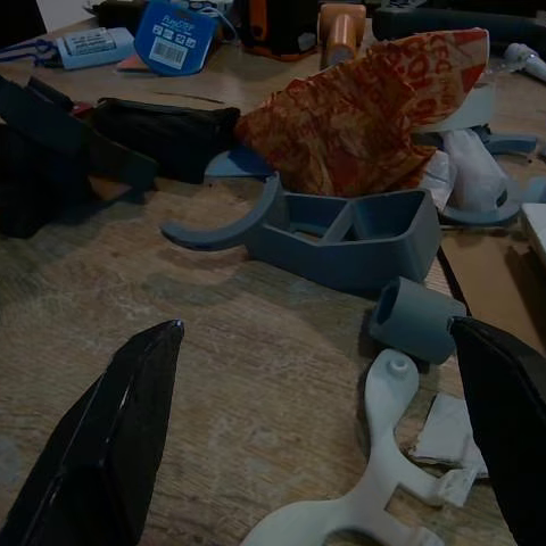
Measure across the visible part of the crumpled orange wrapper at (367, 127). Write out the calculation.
Physical size ≈ 12.5 cm
Edge pixels: (275, 169), (479, 77)
Size in pixels = √((479 - 275)² + (169 - 77)²) = 224 px
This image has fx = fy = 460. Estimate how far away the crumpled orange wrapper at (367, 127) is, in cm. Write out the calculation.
Distance from the camera = focal length × physical size / size in pixels = 460 × 12.5 / 224 = 25.7 cm
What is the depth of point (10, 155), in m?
0.24
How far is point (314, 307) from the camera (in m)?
0.21
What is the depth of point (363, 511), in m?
0.14
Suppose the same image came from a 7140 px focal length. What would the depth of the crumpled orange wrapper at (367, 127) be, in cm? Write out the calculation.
Distance from the camera = focal length × physical size / size in pixels = 7140 × 12.5 / 224 = 398.4 cm
